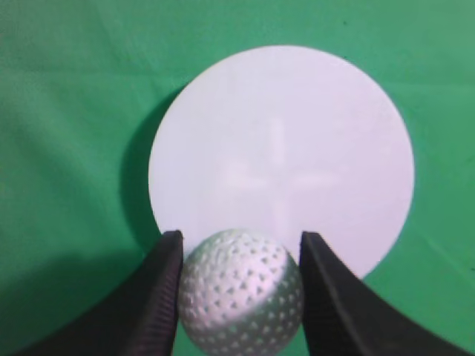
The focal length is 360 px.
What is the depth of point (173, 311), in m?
0.095
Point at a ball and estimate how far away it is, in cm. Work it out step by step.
Location: (242, 293)
Opposite edges: (179, 292), (301, 292)
Apparent size = 301 - 179 = 122 px
Physical size ≈ 3.5 cm
Distance = focal length * physical size / apparent size = 360 * 3.5 / 122 = 10.3 cm
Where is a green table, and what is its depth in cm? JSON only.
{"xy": [59, 112], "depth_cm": 18.3}
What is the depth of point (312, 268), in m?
0.097
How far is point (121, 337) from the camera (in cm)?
6.4
